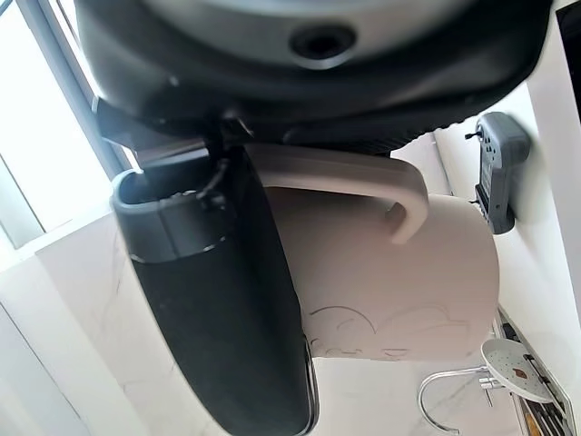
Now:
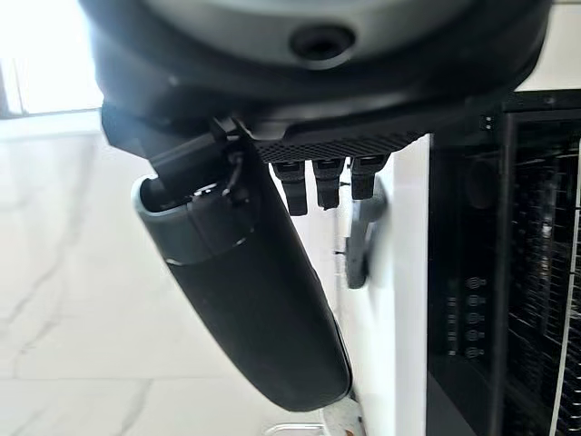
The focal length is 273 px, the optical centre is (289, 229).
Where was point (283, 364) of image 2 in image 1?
on the gripper
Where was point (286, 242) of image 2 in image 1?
on the gripper
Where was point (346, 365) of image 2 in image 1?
on the gripper
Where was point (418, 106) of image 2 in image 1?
on the gripper
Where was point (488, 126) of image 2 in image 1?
out of view
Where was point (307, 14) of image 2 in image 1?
on the gripper
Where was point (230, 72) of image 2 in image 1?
on the gripper
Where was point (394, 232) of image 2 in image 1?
[549, 168]
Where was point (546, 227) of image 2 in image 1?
out of view
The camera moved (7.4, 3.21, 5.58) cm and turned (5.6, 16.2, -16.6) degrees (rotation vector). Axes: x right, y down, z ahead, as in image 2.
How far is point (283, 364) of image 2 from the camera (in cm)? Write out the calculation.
Match in image 1: it moves with the camera, so can't triangulate
Depth by eye: about 7.4 cm
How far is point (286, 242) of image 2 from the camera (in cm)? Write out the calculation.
Match in image 1: it moves with the camera, so can't triangulate
Depth by eye: about 6.7 cm
